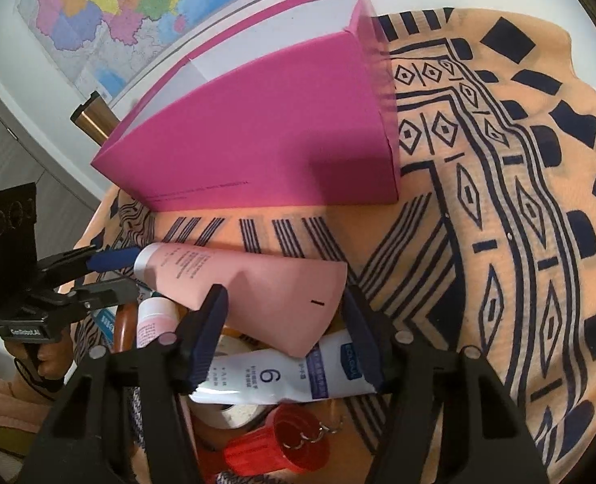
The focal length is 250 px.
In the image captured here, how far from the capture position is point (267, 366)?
0.329ft

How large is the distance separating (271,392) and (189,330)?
4.7cm

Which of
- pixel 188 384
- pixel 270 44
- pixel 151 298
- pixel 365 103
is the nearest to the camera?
pixel 188 384

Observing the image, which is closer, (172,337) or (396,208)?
(172,337)

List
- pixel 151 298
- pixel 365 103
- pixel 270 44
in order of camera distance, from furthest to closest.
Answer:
pixel 270 44, pixel 151 298, pixel 365 103

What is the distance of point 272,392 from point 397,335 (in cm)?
5.9

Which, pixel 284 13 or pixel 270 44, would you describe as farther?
pixel 270 44

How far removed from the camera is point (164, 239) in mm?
231

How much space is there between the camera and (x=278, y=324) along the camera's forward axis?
113 millimetres

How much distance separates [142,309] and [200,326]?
0.330 feet

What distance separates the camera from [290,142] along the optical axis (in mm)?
118

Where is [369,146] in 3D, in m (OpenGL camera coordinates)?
(0.034, 0.044, -0.108)

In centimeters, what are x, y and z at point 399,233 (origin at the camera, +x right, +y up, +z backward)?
(5.7, 0.4, -13.3)

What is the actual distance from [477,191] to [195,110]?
0.540ft

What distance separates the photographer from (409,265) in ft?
0.396

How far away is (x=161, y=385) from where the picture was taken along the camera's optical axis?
53 mm

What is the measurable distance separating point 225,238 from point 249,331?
9.2cm

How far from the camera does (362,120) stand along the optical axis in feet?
0.310

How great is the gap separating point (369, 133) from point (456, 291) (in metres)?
0.086

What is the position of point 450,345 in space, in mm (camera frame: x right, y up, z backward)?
(70, -48, -92)

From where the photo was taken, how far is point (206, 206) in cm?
21.5

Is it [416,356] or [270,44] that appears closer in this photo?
[416,356]

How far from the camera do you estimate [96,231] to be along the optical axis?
0.357m
